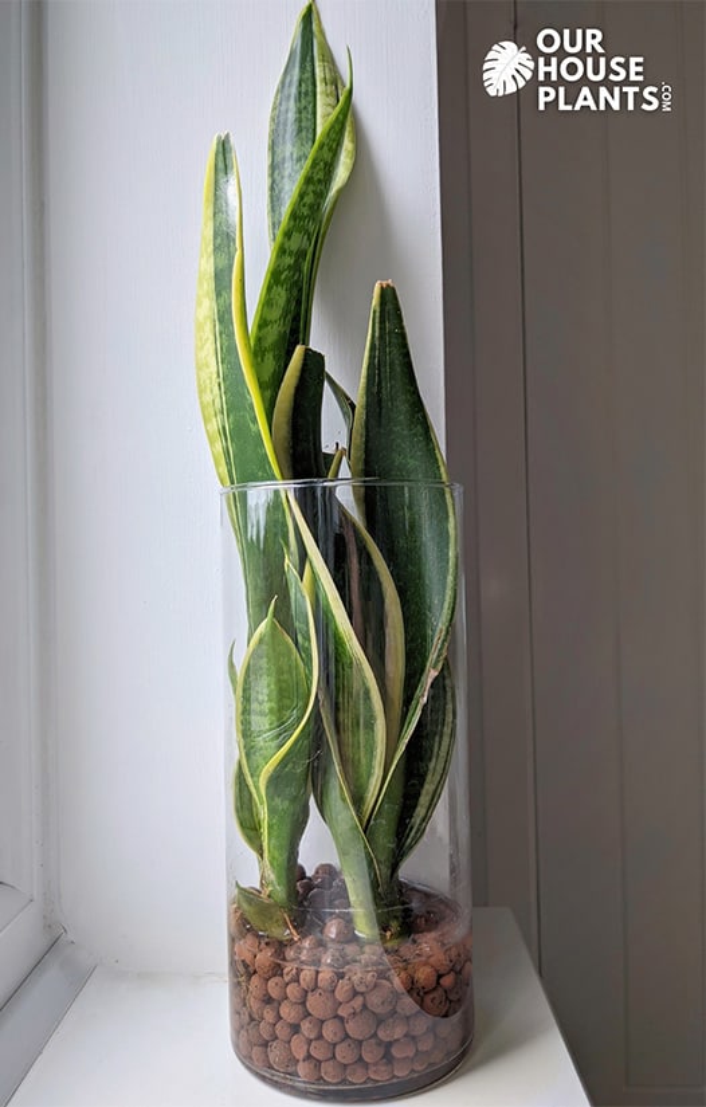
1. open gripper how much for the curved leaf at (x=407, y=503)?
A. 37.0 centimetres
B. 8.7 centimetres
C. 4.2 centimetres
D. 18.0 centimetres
C.
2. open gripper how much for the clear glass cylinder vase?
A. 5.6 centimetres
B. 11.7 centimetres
B.
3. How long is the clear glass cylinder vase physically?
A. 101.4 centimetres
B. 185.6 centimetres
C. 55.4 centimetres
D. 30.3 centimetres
D.
